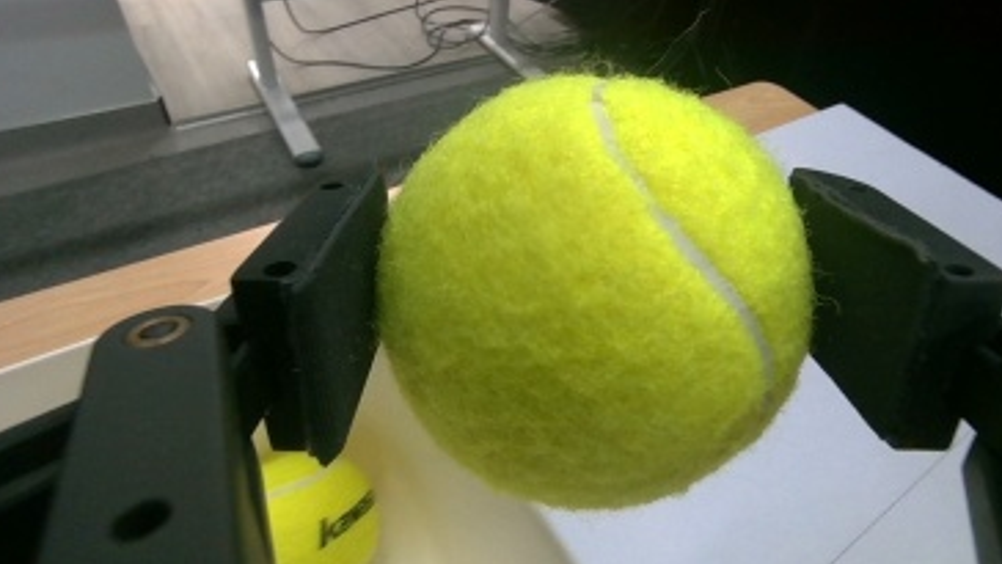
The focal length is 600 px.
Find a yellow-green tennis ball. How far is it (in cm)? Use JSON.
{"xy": [593, 282], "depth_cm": 7.7}
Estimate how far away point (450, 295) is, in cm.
8.5
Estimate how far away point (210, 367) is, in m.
0.066
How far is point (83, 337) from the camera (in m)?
0.371
